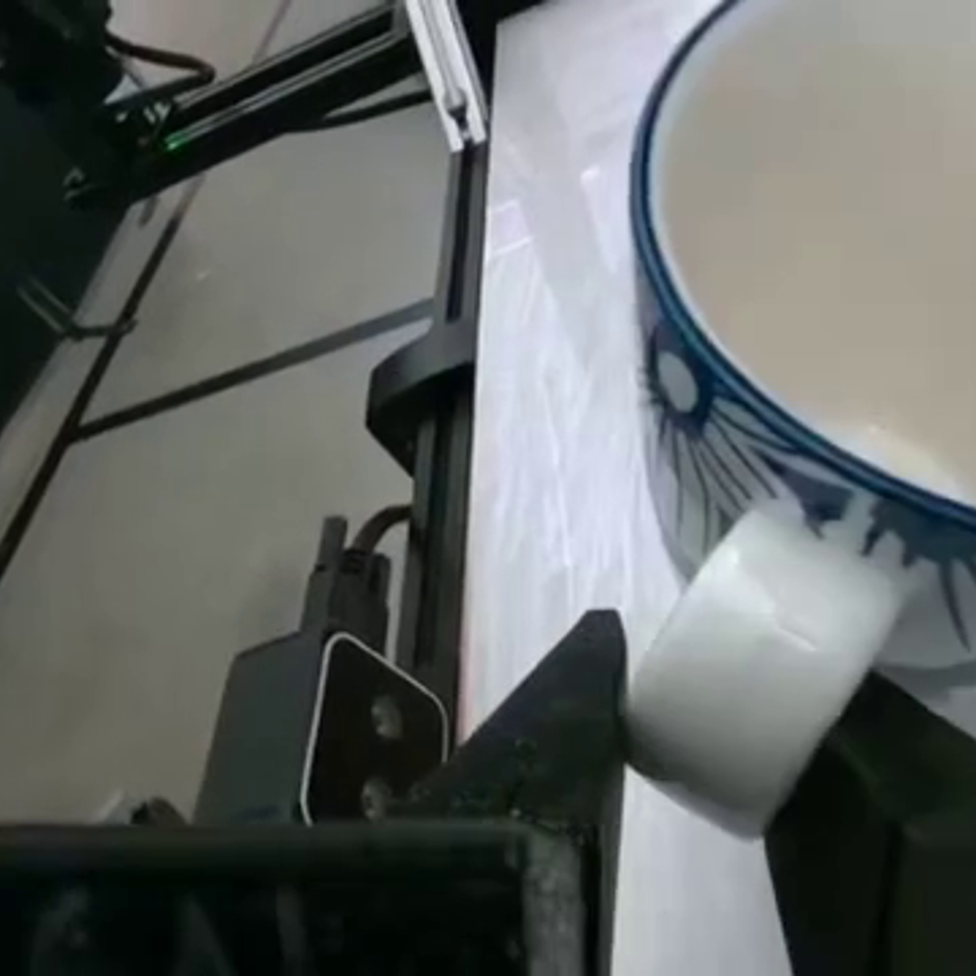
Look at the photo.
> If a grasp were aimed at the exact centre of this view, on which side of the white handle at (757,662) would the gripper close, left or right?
left
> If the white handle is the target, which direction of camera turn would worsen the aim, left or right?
left
